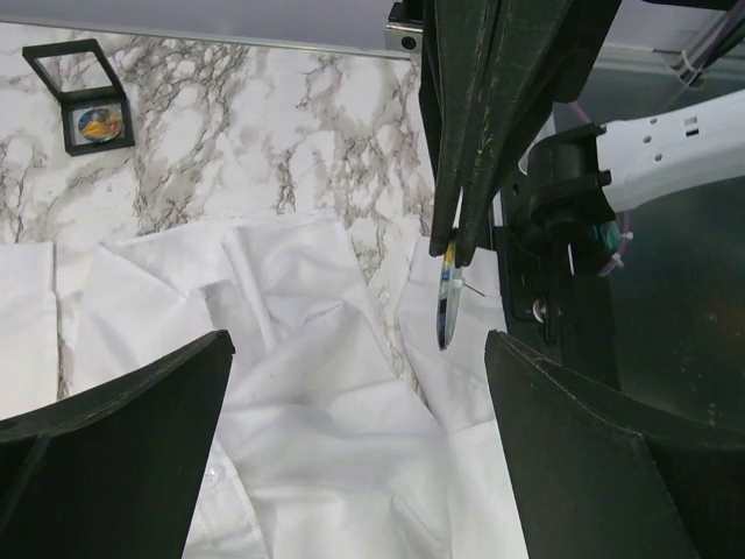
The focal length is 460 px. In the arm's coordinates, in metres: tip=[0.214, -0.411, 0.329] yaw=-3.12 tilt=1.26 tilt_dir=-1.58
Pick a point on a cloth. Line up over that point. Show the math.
Cloth: at (29, 360)
Going straight down, the gripper lands at: (339, 424)
Gap right in the image ≈ -0.288 m
Gap up in the image ≈ 0.055 m
Image right, in the arm's axes = (cos(yaw), sin(yaw)) = (cos(-3.12), sin(-3.12)) = (-1.000, -0.022)
Image up, in the arm's axes = (-sin(yaw), cos(yaw)) = (0.022, -1.000)
Move = gap right × image right + gap up × image up = -0.288 × (-1.000, -0.022) + 0.055 × (0.022, -1.000) = (0.289, -0.049) m
Goal = tip + move = (0.214, -0.411) + (0.289, -0.049) = (0.503, -0.460) m
Distance to move = √(0.289² + (-0.049)²) = 0.293 m
Lined up to begin with (within 0.02 m)? 0.293 ≥ 0.02, so no
